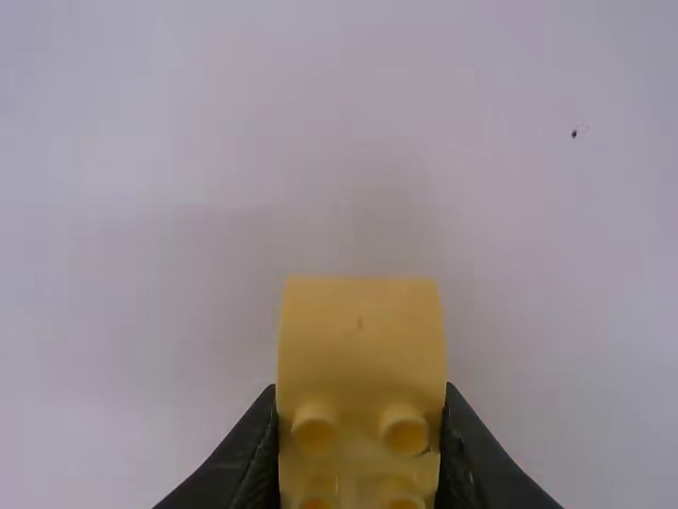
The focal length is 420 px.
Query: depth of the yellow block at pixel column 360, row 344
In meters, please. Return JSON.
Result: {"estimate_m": 0.078}
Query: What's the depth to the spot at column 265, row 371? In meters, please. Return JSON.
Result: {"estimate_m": 0.145}
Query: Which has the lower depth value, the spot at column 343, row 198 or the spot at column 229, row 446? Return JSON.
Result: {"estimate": "spot at column 229, row 446"}
